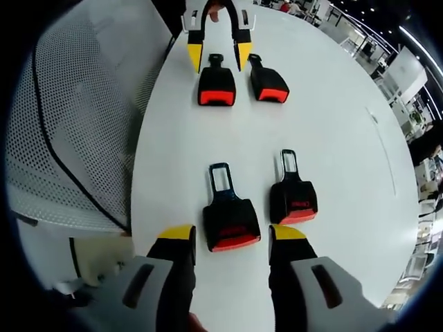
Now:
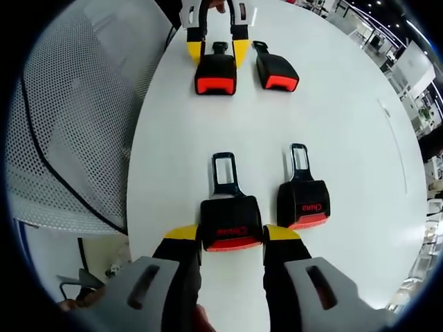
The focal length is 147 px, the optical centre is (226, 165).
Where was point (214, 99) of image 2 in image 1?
[212, 109]
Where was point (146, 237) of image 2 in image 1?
[150, 236]
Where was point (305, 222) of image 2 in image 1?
[295, 217]
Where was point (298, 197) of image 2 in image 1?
[288, 196]
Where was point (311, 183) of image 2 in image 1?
[299, 184]
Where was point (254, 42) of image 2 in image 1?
[249, 54]
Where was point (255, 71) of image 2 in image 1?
[249, 84]
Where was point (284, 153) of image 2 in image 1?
[275, 158]
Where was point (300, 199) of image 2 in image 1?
[290, 197]
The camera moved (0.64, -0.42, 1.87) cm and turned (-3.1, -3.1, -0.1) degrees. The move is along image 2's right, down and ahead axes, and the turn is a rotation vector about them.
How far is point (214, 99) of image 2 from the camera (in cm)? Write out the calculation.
Match in image 1: (212, 109)
Lens distortion: too large to triangulate
Estimated depth ≈ 17.6 cm
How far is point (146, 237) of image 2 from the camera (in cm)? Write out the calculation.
Match in image 1: (150, 236)
Lens distortion: too large to triangulate
Estimated depth ≈ 12.1 cm
